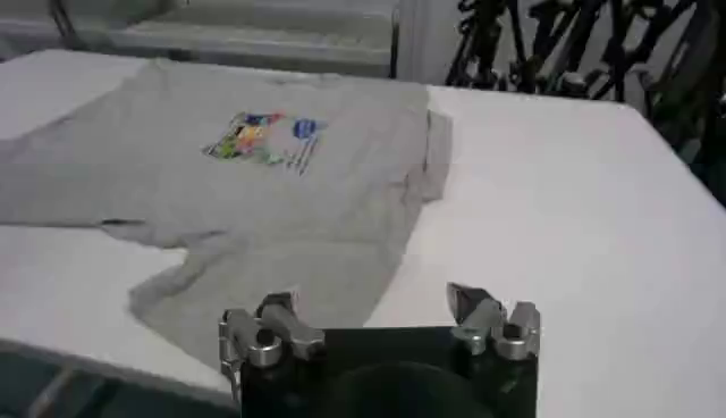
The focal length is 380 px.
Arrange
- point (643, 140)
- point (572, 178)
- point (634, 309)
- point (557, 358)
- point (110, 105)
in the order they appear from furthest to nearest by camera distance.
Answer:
point (110, 105), point (643, 140), point (572, 178), point (634, 309), point (557, 358)

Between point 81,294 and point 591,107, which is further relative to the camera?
point 591,107

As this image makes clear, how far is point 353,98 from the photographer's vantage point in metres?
0.575

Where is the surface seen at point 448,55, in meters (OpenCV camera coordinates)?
(0.314, -0.624, 1.454)

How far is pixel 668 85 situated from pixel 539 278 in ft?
3.401

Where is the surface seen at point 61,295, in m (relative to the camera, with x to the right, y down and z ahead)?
(-0.252, 0.065, 0.305)

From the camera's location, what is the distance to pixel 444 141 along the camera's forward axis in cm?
48.1

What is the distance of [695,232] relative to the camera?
36.3cm

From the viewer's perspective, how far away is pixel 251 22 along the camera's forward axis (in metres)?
1.113

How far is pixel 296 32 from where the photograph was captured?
3.428 feet

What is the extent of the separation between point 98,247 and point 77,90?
41.1cm

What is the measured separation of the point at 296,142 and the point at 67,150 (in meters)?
0.285

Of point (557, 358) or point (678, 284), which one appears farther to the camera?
point (678, 284)

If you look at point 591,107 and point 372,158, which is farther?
point 591,107

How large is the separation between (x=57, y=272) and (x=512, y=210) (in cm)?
42.7

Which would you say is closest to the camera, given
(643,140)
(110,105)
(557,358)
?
(557,358)

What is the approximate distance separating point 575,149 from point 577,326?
0.272 m

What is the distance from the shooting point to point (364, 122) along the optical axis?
51.8cm

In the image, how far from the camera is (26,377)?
35.76 inches

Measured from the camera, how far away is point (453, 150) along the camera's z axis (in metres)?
0.469

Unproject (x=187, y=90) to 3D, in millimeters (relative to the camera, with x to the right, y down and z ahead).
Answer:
(-289, -202, 599)

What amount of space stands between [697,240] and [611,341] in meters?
0.169

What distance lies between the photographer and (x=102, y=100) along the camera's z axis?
569 mm
